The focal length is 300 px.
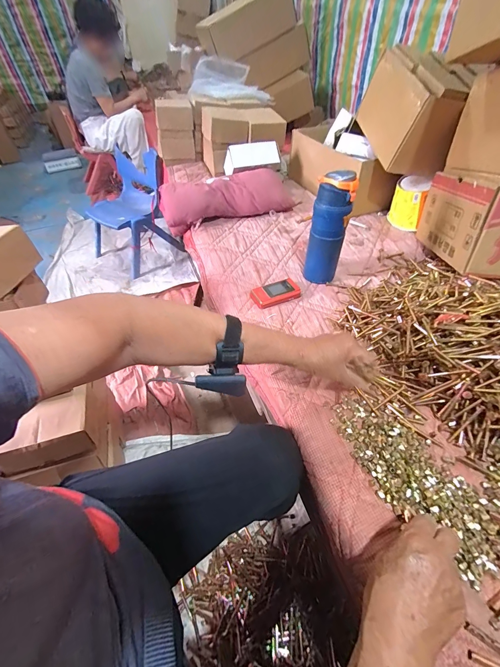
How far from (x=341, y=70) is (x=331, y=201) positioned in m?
1.278

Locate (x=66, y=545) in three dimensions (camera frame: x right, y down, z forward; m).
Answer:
(-0.166, 0.191, 0.270)

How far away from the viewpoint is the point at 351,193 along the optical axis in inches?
21.64

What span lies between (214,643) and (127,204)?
1.564 m

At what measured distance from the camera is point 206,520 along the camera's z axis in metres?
0.377

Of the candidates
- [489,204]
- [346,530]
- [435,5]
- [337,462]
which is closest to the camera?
[346,530]

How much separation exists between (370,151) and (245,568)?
1.127 meters

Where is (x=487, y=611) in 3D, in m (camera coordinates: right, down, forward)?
(0.241, 0.282, 0.303)

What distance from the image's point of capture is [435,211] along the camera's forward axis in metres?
0.742

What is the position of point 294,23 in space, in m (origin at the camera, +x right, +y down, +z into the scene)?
(0.201, -1.390, 1.342)

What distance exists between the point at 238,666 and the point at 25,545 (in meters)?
0.608

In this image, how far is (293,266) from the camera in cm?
74.5

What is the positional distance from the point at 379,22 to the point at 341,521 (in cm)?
164.1

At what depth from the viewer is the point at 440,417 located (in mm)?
456

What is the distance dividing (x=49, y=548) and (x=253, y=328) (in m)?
0.297

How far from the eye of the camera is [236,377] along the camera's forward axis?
0.411 meters

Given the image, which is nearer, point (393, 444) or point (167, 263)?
point (393, 444)

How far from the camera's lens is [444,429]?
447mm

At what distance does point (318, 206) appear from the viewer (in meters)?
0.591

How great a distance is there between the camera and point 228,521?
1.281ft

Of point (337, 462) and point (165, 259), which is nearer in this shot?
point (337, 462)

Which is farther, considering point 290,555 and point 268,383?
point 290,555

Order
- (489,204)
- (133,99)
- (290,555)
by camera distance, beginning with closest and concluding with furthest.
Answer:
(489,204)
(290,555)
(133,99)
